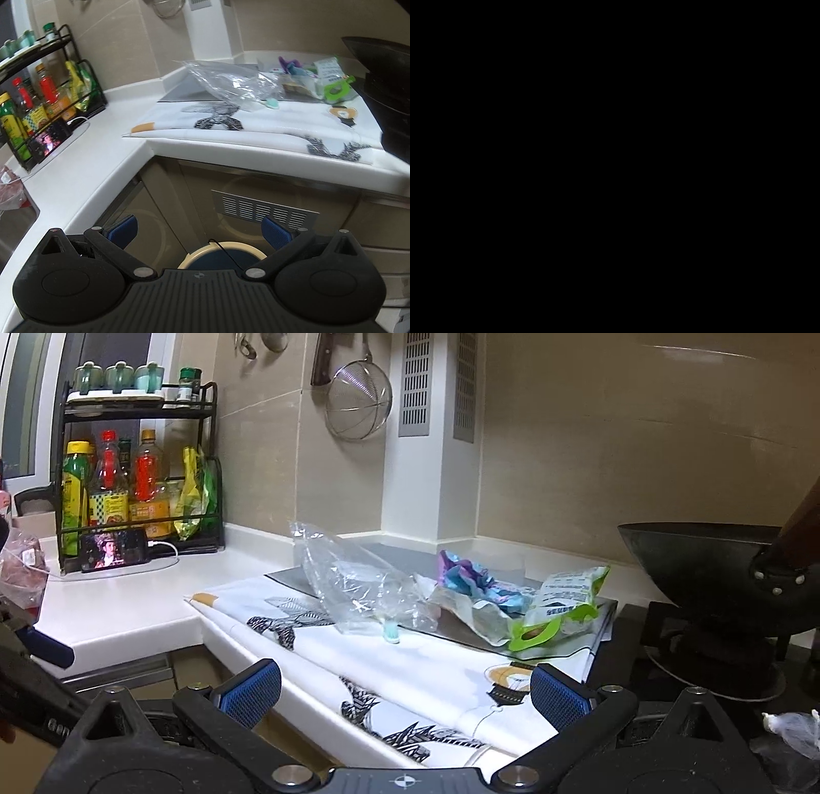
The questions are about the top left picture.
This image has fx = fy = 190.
Calculate the distance from the cabinet vent at x=264, y=209 to the round bin at x=223, y=256.
About 24cm.
Length of the straight line joining the surface at x=202, y=83 and the surface at x=295, y=57?
About 51cm apart.
Which is farther out, the cabinet vent at x=264, y=209 or the round bin at x=223, y=256?
The round bin, I'd say.
How far away from the viewer does the surface at x=163, y=120 sit?
Depth: 35cm.
Checking: how far is the surface at x=163, y=120 from the surface at x=66, y=80?
About 63cm, straight-line.
Give the depth of the surface at x=220, y=19 relative to the camera.
I'd say 50cm.
